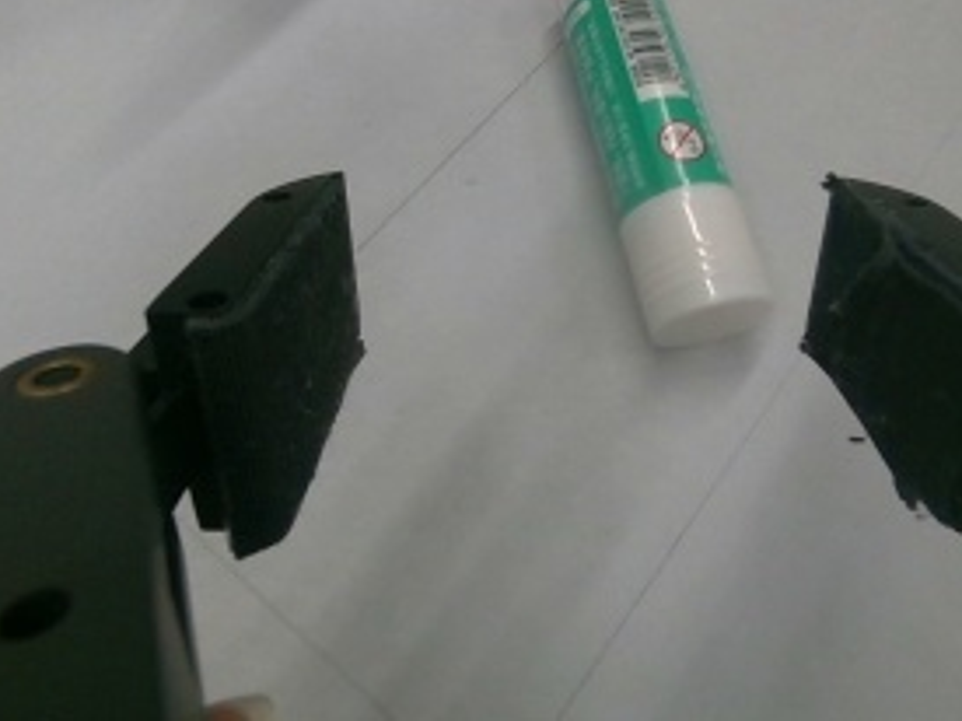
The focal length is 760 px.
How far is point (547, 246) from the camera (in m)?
0.173
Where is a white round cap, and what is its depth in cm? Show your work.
Location: (701, 288)
Opposite edges: (672, 190), (718, 338)
Size in the image = sqrt((718 - 672)**2 + (338 - 190)**2) = 155 px
Physical size ~ 3.2 cm
Depth = focal length * physical size / size in the image = 760 * 3.2 / 155 = 15.7 cm
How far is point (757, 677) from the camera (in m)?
0.140
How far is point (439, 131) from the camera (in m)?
0.184
